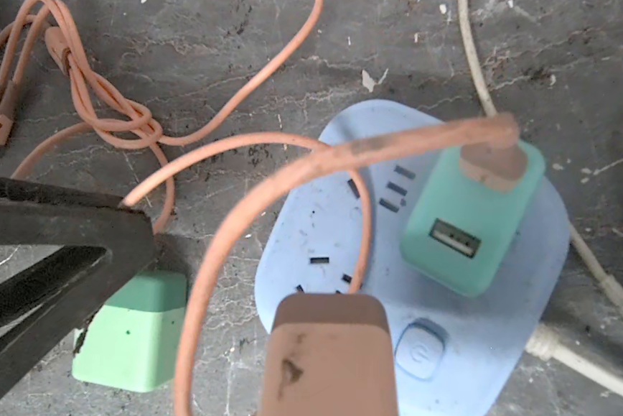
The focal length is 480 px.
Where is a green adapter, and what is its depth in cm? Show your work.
Position in the image: (468, 210)
Endpoints: (425, 184), (516, 230)
Span in pixels = √((516 − 425)² + (230 − 184)²) = 102 px
Physical span ≈ 2.5 cm
Depth = focal length × physical span / span in pixels = 480 × 2.5 / 102 = 11.8 cm
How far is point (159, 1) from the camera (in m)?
0.238
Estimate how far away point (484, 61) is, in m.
0.200
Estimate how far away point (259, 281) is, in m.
0.183
